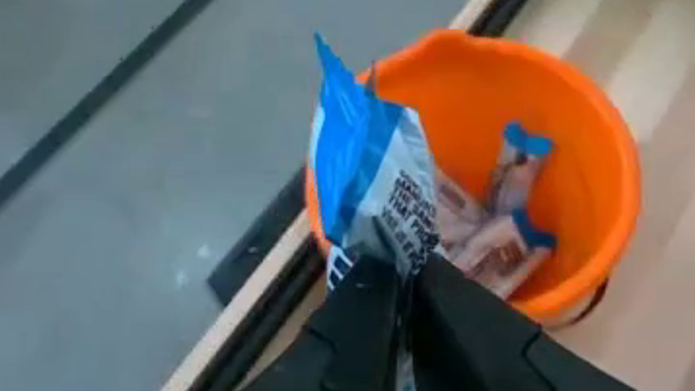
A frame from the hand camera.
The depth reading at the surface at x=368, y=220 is 10 cm.
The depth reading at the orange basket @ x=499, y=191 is 41 cm.
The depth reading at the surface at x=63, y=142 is 162 cm.
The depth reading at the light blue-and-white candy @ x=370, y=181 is 10 cm.
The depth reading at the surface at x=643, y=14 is 51 cm.
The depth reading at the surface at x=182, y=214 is 147 cm.
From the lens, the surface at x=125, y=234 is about 147 cm away.
